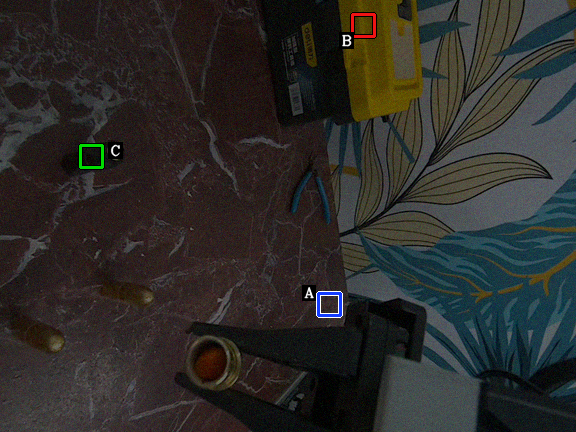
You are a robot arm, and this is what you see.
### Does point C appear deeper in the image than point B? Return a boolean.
false

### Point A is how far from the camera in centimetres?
71.9 cm

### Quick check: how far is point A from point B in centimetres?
45.2 cm

